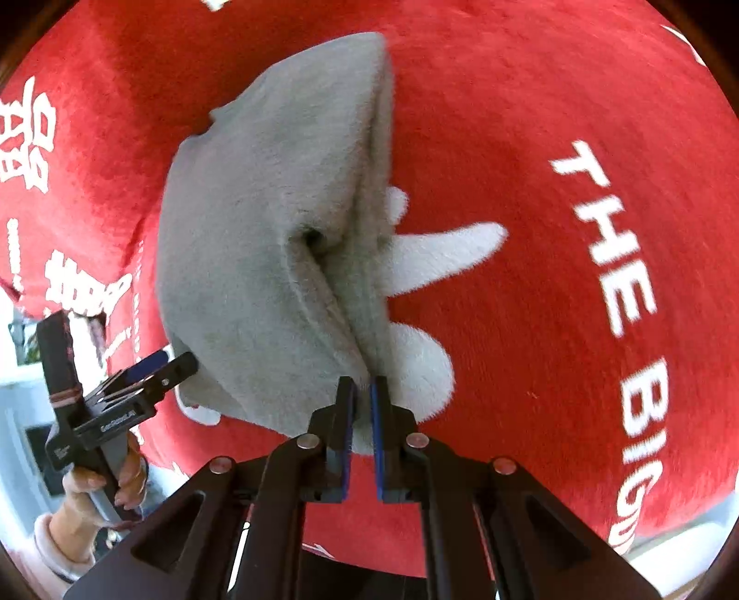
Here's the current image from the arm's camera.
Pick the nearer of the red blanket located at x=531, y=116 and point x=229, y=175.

the red blanket located at x=531, y=116

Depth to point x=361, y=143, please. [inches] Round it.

5 inches

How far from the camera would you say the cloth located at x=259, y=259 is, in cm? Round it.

15 centimetres

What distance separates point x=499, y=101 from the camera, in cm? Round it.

12 centimetres

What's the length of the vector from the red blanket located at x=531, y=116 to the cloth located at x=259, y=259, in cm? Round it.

18 centimetres

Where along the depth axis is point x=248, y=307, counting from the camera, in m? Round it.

0.15 metres

